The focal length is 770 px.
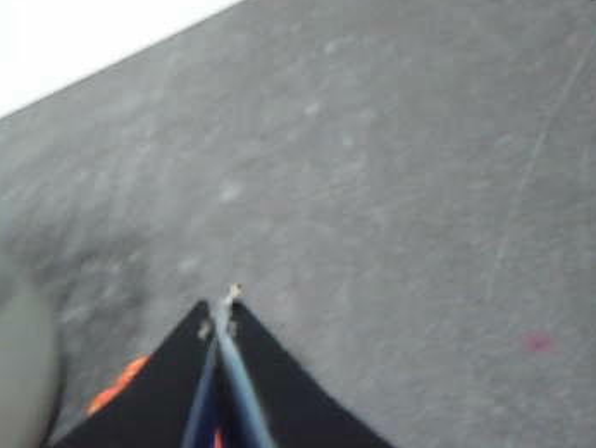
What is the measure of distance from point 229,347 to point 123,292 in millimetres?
383

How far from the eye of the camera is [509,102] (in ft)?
1.447

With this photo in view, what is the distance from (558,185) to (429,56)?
171 millimetres

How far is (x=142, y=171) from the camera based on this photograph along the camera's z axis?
23.25 inches

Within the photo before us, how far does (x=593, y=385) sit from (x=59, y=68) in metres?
0.679

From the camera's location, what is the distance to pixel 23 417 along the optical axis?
1.221 ft

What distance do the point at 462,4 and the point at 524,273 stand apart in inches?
10.45

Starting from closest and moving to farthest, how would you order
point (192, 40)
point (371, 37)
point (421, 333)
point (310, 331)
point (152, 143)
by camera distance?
point (421, 333) → point (310, 331) → point (371, 37) → point (152, 143) → point (192, 40)

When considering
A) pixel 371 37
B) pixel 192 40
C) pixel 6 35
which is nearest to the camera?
pixel 371 37

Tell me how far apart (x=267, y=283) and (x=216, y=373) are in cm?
31.4

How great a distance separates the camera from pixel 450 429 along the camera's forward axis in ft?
1.018

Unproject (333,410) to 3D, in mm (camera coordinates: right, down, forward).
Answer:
(4, 22, 95)

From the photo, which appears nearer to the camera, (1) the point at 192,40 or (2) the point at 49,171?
(2) the point at 49,171

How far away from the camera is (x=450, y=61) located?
0.501 m

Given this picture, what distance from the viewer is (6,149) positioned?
764 mm

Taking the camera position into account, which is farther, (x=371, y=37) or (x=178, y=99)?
(x=178, y=99)

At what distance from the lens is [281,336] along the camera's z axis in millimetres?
388

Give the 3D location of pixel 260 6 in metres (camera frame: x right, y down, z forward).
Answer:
(-0.034, -0.207, 0.724)

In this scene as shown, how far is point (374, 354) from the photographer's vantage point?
35.4 centimetres

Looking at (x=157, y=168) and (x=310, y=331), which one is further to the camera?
(x=157, y=168)

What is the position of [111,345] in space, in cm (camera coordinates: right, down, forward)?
(-10.8, 7.0, 44.7)

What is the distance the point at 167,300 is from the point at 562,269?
218mm

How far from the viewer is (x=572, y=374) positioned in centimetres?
30.5
